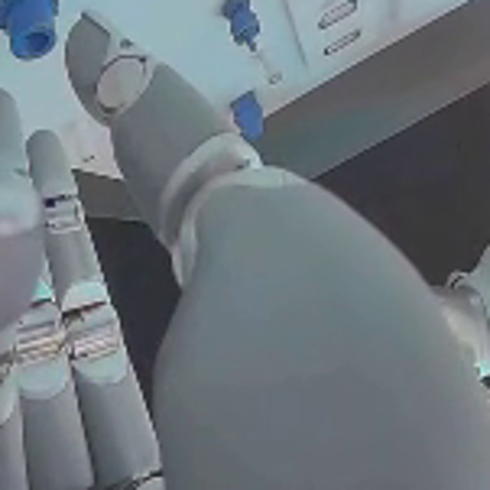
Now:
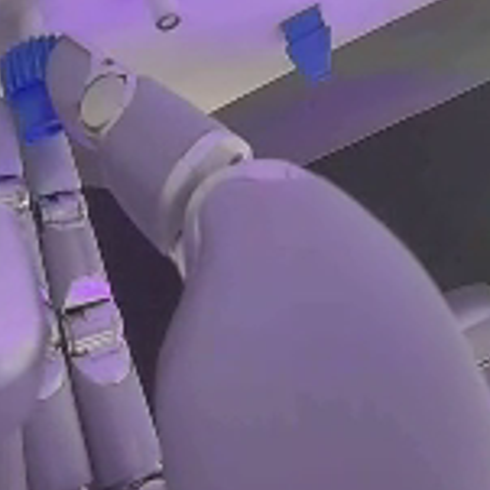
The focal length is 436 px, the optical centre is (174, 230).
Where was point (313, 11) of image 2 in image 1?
[249, 94]
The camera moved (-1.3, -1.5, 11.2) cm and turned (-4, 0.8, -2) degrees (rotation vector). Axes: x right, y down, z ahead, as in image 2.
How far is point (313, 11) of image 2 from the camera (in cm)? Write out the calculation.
Same point in image 1: (249, 94)
Lens distortion: too large to triangulate
Depth by eye ≈ 18.3 cm
